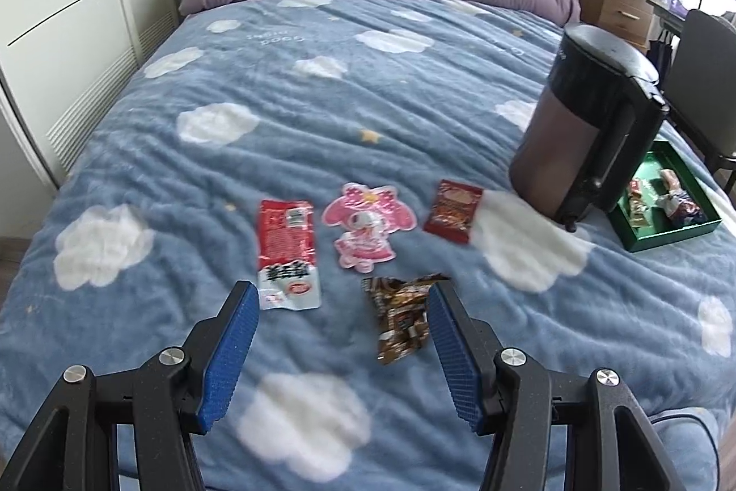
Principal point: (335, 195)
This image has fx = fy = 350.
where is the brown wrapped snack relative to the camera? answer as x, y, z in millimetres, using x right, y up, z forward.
(55, -107, 308)

